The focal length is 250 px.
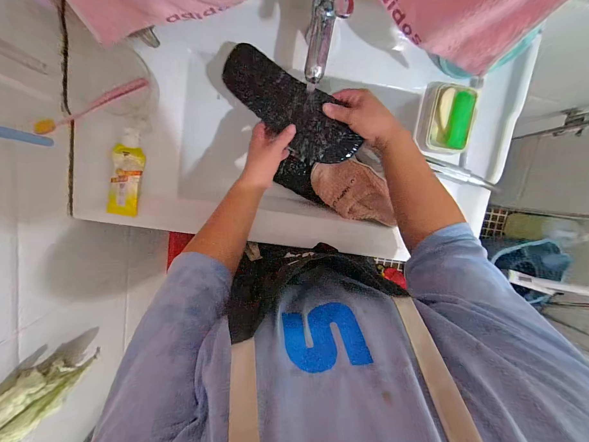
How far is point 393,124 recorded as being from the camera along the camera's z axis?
0.381m

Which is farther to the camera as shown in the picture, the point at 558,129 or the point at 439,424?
the point at 558,129

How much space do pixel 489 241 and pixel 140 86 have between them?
177.4cm

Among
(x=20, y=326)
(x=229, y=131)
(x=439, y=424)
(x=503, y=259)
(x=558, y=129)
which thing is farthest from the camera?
(x=503, y=259)

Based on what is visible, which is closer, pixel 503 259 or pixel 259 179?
pixel 259 179

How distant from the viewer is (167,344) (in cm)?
25.0

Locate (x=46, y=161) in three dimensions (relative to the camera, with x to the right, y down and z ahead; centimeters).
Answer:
(-39.9, -9.5, 39.9)

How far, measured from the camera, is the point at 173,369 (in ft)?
0.757

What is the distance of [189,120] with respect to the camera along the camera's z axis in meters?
0.486

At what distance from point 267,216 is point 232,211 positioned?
0.230m

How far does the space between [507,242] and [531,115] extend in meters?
0.765

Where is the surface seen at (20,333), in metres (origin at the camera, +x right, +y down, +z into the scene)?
(-0.441, 0.181, 0.399)

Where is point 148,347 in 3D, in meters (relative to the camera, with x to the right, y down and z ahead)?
(-0.146, 0.127, 0.248)

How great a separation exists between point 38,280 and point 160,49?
44.1 cm

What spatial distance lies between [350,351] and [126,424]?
18.7cm

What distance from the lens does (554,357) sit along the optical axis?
19.2 cm

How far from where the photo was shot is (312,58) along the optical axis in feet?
1.229

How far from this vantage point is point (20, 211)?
373 millimetres

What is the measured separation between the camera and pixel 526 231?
1249mm

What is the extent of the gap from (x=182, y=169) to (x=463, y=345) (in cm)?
51.1

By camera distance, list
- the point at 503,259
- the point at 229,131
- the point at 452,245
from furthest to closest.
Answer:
the point at 503,259
the point at 229,131
the point at 452,245

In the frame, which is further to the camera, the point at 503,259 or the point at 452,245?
the point at 503,259

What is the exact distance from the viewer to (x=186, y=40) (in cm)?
43.0
